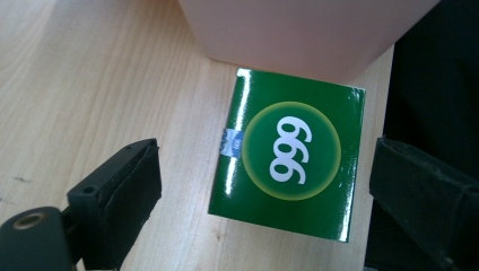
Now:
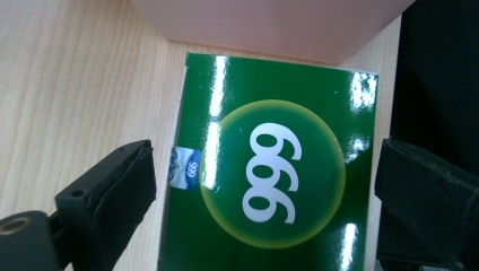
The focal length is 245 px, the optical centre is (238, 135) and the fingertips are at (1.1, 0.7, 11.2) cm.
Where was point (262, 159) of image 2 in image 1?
[285, 140]
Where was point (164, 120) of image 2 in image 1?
[202, 119]
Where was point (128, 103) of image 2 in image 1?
[175, 105]
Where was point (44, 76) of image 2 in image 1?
[113, 80]
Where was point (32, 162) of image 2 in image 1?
[97, 145]
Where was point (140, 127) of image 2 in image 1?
[183, 124]
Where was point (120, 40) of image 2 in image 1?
[173, 57]
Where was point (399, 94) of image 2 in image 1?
[391, 113]
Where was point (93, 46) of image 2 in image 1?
[152, 60]
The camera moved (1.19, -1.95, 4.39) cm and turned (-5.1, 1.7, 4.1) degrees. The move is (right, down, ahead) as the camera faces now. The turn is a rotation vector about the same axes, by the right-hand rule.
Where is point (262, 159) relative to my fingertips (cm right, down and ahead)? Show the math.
In image 1: (285, 140)
Lens distortion: small
Without the rotation = (285, 140) rotated by (5.1, -1.7, -4.1) degrees = (277, 115)
Disparity in y = 115 - 159 = -44 px
Pixels from centre = 115 - 135 = -20 px
Depth = (focal length * move down - pixels from centre * move ahead) / disparity = (245 * (-1.95) - (-20) * 4.39) / (-44) = (-477.75 - (-87.8)) / (-44) = -389.95 / (-44) = 8.9 cm
Right of the camera = (x - centre x) * depth / focal length = (262 - 238) * 8.9 / 245 = 0.9 cm
Down from the camera = (y - centre y) * depth / focal length = (159 - 135) * 8.9 / 245 = 0.9 cm
From the fingertips = (right, down, depth) - fingertips = (0.9, 0.9, 8.9) - (1.1, 0.7, 11.2) = (-0.2, 0.2, -2.3) cm
Would the fingertips close on that exact spot? yes
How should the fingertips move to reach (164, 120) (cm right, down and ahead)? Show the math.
In image 1: (202, 119)
Lens distortion: small
Without the rotation = (202, 119) rotated by (5.1, -1.7, -4.1) degrees = (192, 100)
Disparity in x = 192 - 164 = 28 px
Pixels from centre = 192 - 238 = -46 px
Depth = (focal length * move right - pixels from centre * move ahead) / disparity = (245 * 1.19 - (-46) * 4.39) / 28 = (291.55 - (-201.94)) / 28 = 493.49 / 28 = 17.6 cm
Right of the camera = (x - centre x) * depth / focal length = (164 - 238) * 17.6 / 245 = -5.3 cm
Down from the camera = (y - centre y) * depth / focal length = (120 - 135) * 17.6 / 245 = -1.1 cm
From the fingertips = (right, down, depth) - fingertips = (-5.3, -1.1, 17.6) - (1.1, 0.7, 11.2) = (-6.4, -1.8, 6.4) cm
Would the fingertips close on that exact spot? no
